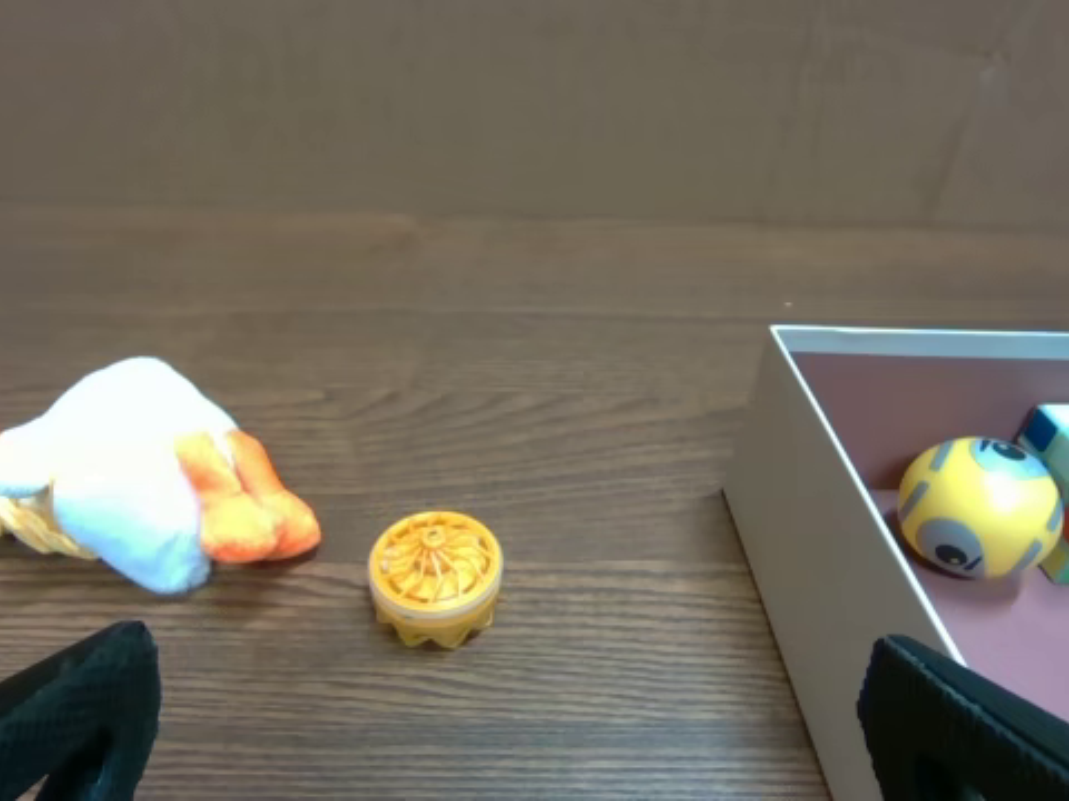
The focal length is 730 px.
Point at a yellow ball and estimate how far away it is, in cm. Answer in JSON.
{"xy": [981, 499], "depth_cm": 27.7}
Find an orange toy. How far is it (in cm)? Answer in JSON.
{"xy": [435, 557], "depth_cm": 27.8}
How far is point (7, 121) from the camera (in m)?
0.551
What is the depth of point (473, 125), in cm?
55.9
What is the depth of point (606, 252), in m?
0.554
